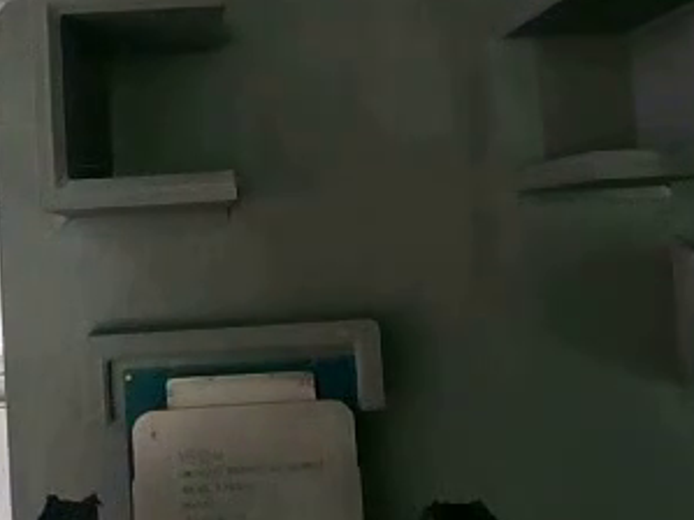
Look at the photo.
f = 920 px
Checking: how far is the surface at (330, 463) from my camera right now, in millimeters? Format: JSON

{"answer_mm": 180}

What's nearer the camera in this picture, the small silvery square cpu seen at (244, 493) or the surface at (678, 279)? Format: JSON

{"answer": "small silvery square cpu seen at (244, 493)"}

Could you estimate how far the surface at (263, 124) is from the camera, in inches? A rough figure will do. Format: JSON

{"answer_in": 7}

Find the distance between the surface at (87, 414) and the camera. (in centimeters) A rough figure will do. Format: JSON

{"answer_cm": 18}

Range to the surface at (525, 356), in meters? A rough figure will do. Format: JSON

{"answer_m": 0.20}

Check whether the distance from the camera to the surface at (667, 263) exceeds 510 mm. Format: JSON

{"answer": false}

